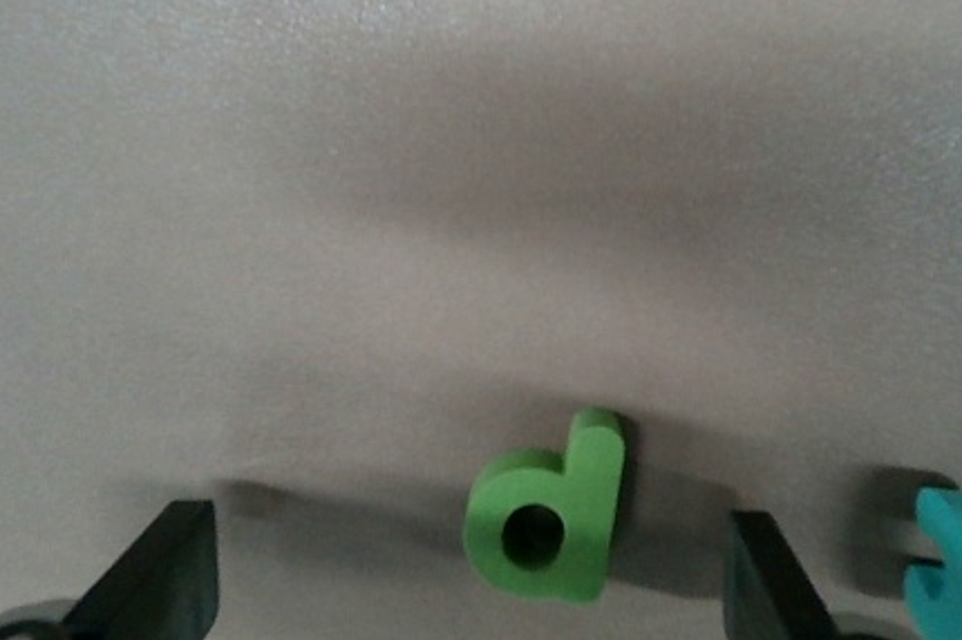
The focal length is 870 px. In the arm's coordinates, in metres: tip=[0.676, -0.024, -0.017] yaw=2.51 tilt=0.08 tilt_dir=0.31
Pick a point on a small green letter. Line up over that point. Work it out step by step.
Small green letter: pixel (542, 513)
Spot straight below the gripper: (471, 550)
Gap right in the image: about 0.015 m
Gap up in the image: about 0.013 m
Image right, in the arm's axes = (cos(yaw), sin(yaw)) = (cos(2.51), sin(2.51)) = (-0.807, 0.590)
Image up, in the arm's axes = (-sin(yaw), cos(yaw)) = (-0.590, -0.807)
Move = gap right * image right + gap up * image up = 0.015 * (-0.807, 0.590) + 0.013 * (-0.590, -0.807) = (-0.020, -0.002) m
New position = tip + move = (0.676, -0.024) + (-0.020, -0.002) = (0.656, -0.026) m
Length of the move = sqrt((-0.020)^2 + (-0.002)^2) = 0.02010 m
Lined up before the move (within 0.02 m)? 0.02010 >= 0.02, so no
